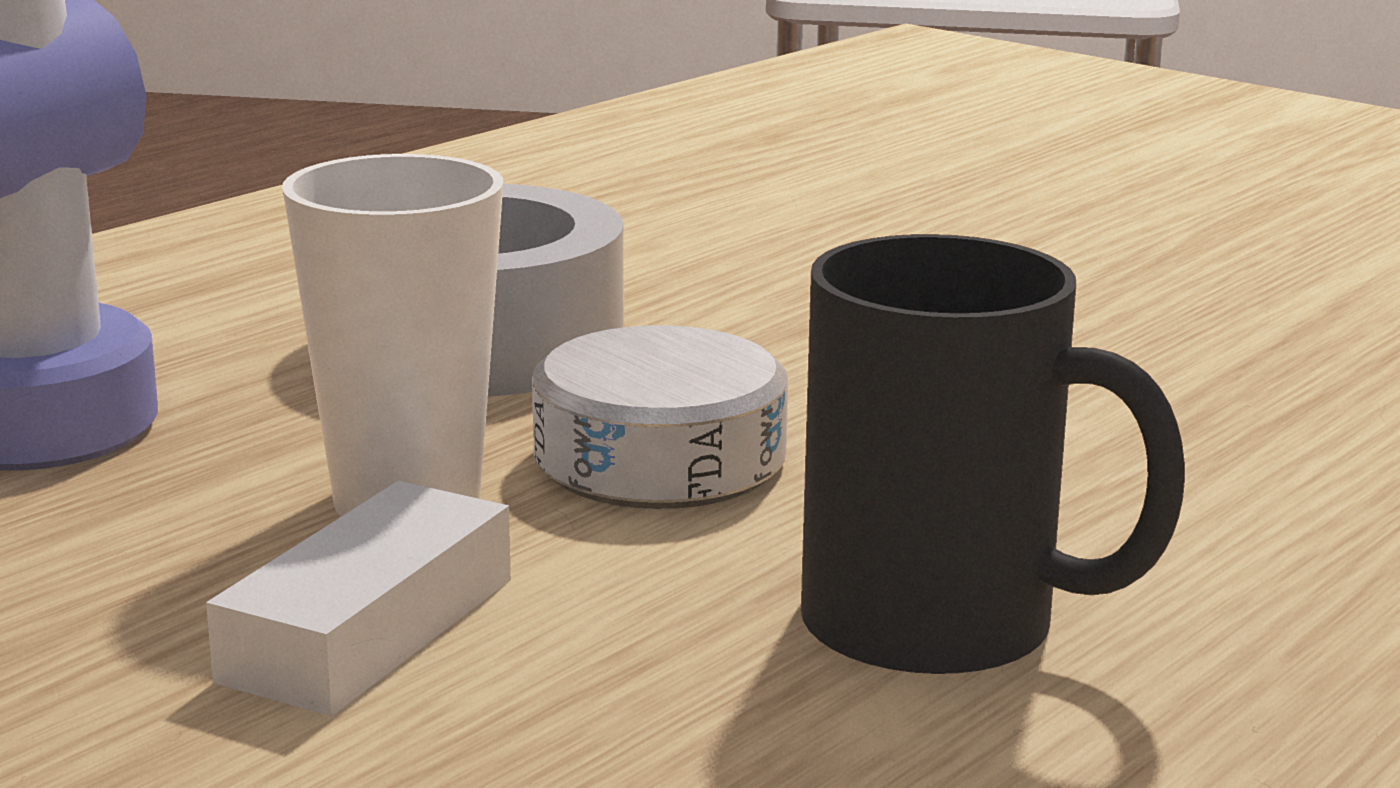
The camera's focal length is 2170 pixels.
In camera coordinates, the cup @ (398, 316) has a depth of 646 mm.
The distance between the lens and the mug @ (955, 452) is 572 mm.
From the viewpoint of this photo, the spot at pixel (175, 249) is 945 mm away.
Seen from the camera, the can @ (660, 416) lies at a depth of 682 mm.
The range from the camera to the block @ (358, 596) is 583 mm.
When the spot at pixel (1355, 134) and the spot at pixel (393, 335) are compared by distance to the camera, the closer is the spot at pixel (393, 335).
